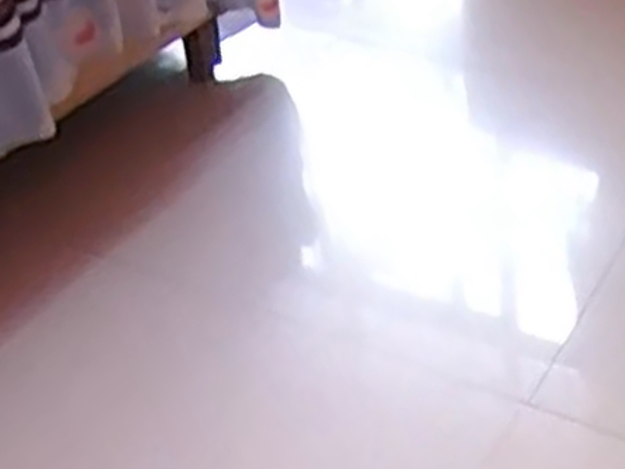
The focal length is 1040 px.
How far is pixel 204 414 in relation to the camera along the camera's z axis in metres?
1.10

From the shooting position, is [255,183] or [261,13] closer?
[255,183]

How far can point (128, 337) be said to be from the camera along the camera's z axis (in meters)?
1.18

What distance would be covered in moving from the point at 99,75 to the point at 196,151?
0.531 feet

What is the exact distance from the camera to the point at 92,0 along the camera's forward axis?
1328 mm

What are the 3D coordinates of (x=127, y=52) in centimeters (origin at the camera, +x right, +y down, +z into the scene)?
(-24.1, -23.8, 139.4)

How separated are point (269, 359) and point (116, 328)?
17.6 cm

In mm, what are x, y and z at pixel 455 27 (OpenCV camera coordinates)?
(333, -483, 2415)

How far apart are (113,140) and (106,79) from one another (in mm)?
83

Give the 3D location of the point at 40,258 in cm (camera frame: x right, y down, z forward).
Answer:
(-31.8, 2.8, 125.4)

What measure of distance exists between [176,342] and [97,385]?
100 mm

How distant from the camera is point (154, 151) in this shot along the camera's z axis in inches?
54.57

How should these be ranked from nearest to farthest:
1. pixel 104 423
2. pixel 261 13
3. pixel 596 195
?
pixel 104 423, pixel 261 13, pixel 596 195

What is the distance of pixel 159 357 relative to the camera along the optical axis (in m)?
1.17

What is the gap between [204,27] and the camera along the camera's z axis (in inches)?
60.82

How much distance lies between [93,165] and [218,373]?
335 mm

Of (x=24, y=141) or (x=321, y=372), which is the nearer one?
(x=321, y=372)

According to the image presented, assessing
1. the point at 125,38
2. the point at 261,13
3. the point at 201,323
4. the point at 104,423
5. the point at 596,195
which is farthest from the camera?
the point at 596,195

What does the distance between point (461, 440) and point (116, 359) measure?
391 millimetres

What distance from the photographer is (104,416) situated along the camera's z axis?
43.50 inches

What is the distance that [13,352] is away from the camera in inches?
46.29

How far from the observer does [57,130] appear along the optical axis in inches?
51.81
